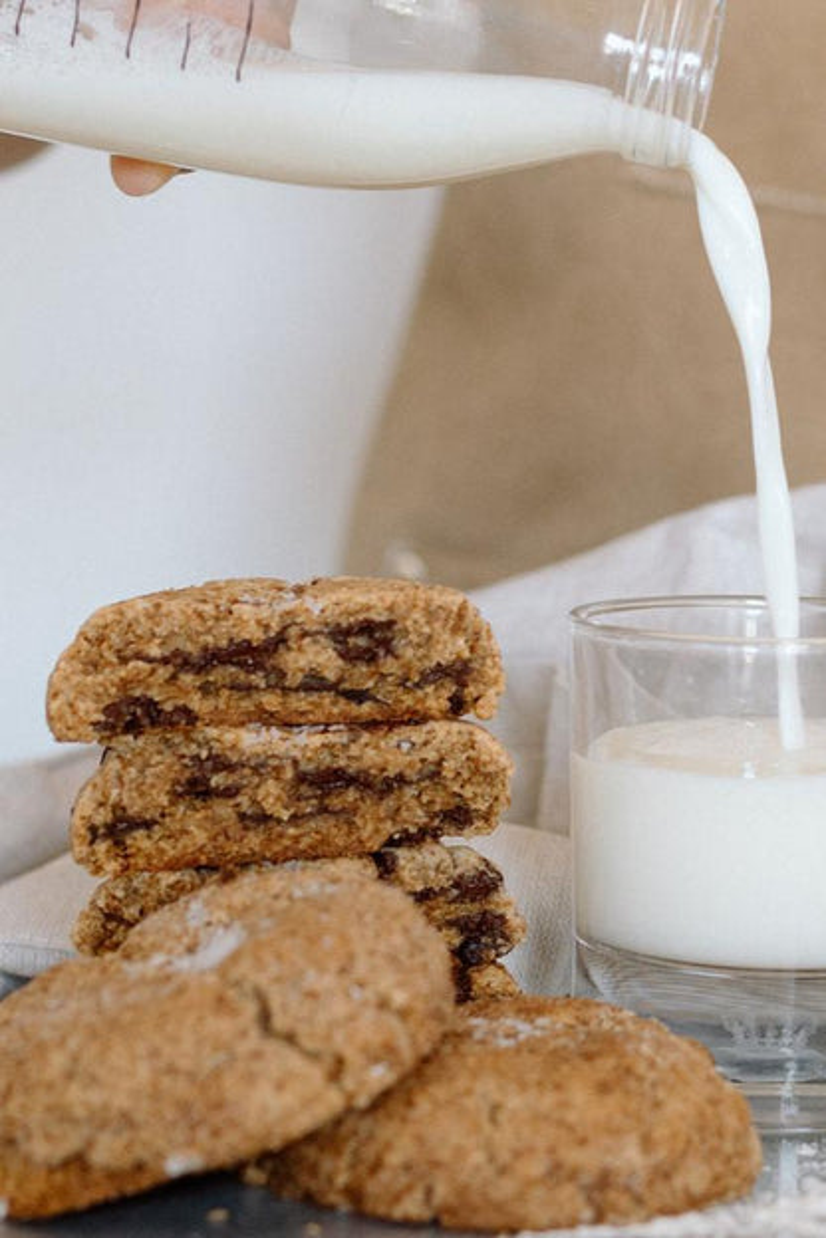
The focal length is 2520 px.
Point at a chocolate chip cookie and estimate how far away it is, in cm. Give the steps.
Location: (535, 1125)
Opposite edges: (253, 1173), (745, 1106)
Size in pixels = √((745 − 253)² + (1173 − 1106)²) = 497 px
Physical size ≈ 8.0 cm
Distance = focal length × physical size ÷ size in pixels = 2520 × 8.0 ÷ 497 = 40.6 cm
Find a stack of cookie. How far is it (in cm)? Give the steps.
Location: (290, 748)
Opposite edges: (48, 713), (505, 784)
Size in pixels = √((505 − 48)² + (784 − 713)²) = 462 px
Physical size ≈ 8.8 cm
Distance = focal length × physical size ÷ size in pixels = 2520 × 8.8 ÷ 462 = 48.0 cm
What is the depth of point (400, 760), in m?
0.482
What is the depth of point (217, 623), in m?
0.471
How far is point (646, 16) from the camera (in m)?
0.512
